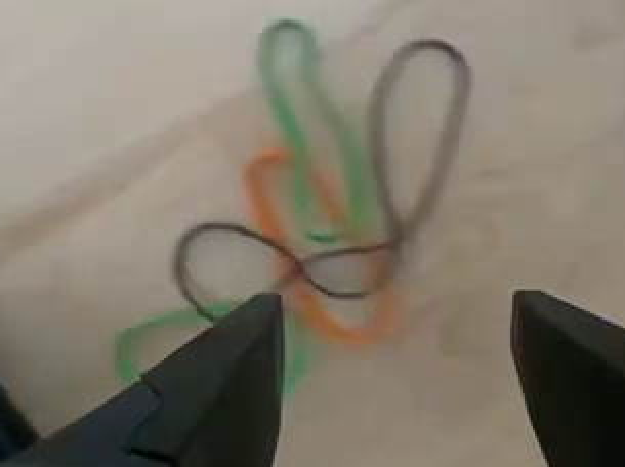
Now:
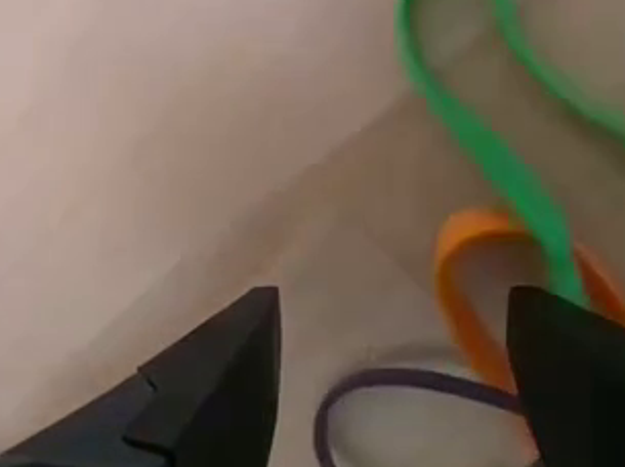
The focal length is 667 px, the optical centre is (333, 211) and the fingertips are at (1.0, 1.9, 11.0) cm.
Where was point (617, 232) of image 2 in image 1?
[338, 171]
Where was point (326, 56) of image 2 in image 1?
[223, 58]
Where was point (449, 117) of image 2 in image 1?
[274, 101]
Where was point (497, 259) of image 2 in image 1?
[285, 172]
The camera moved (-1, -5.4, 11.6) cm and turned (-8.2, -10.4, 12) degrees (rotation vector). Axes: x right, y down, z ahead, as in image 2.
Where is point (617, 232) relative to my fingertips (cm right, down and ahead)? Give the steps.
In image 1: (338, 171)
Lens distortion: small
With the camera's turn undone = (338, 171) rotated by (8.2, 10.4, -12) degrees = (442, 59)
Parallax in x = 442 - 617 = -175 px
Pixels from centre = 442 - 333 = 109 px
Depth = (focal length * move right - pixels from centre * move ahead) / parallax = (667 * (-1) - 109 * 11.6) / (-175) = (-667 - 1264.4) / (-175) = -1931.4 / (-175) = 11.0 cm
Right of the camera = (x - centre x) * depth / focal length = (617 - 333) * 11.0 / 667 = 4.7 cm
Down from the camera = (y - centre y) * depth / focal length = (232 - 211) * 11.0 / 667 = 0.3 cm
Offset = (right, down, depth) - fingertips = (4.7, 0.3, 11.0) - (1.0, 1.9, 11.0) = (3.7, -1.6, 0.0) cm
Is that point where the fingertips would close? maybe
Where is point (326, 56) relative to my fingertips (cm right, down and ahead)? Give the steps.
In image 1: (223, 58)
Lens distortion: small
With the camera's turn undone = (223, 58) rotated by (8.2, 10.4, -12) degrees = (302, -28)
Parallax in y = -28 - 56 = -84 px
Pixels from centre = -28 - 211 = -239 px
Depth = (focal length * move down - pixels from centre * move ahead) / parallax = (667 * (-5.4) - (-239) * 11.6) / (-84) = (-3601.8 - (-2772.4)) / (-84) = -829.4 / (-84) = 9.9 cm
Right of the camera = (x - centre x) * depth / focal length = (326 - 333) * 9.9 / 667 = -0.1 cm
Down from the camera = (y - centre y) * depth / focal length = (56 - 211) * 9.9 / 667 = -2.3 cm
Offset = (right, down, depth) - fingertips = (-0.1, -2.3, 9.9) - (1.0, 1.9, 11.0) = (-1.1, -4.2, -1.1) cm
Is that point where the fingertips would close? no
